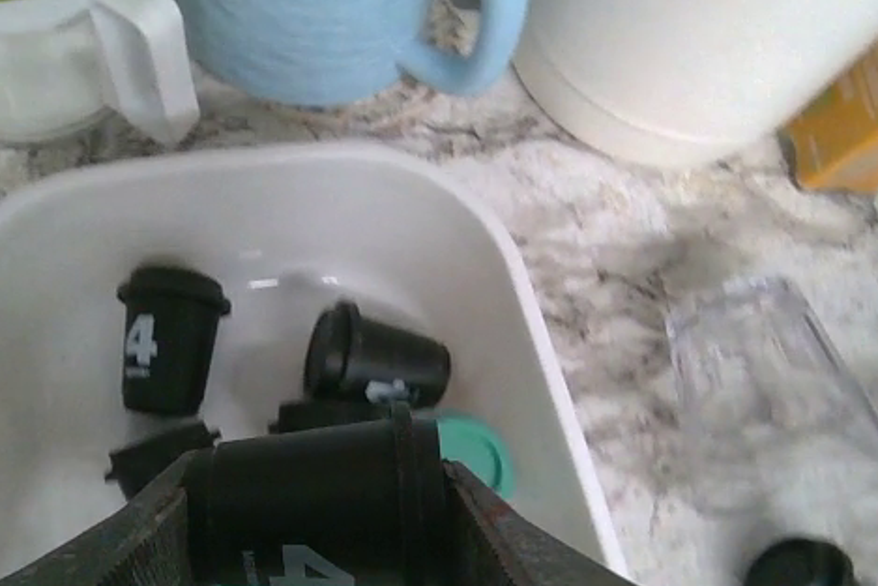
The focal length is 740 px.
### Distance from the end of the fingers to the blue mug, please. Report lengths in inches. No need to be exact. Number only.
7

